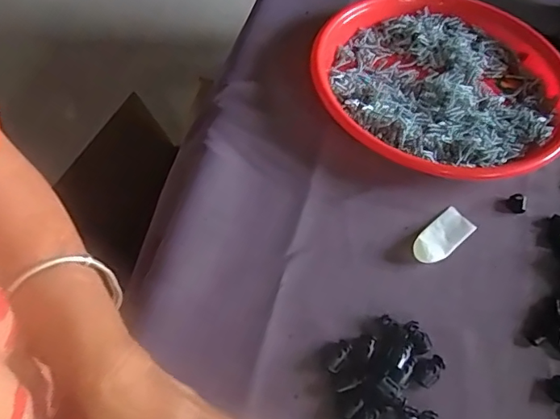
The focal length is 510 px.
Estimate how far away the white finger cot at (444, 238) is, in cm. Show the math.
Endpoints: (417, 261), (464, 216)
Actual span ≈ 4.8 cm
Apparent span = sqrt((464 - 417)^2 + (261 - 216)^2) = 65 px
Distance = focal length * actual span / apparent span = 510 * 4.8 / 65 = 37.7 cm
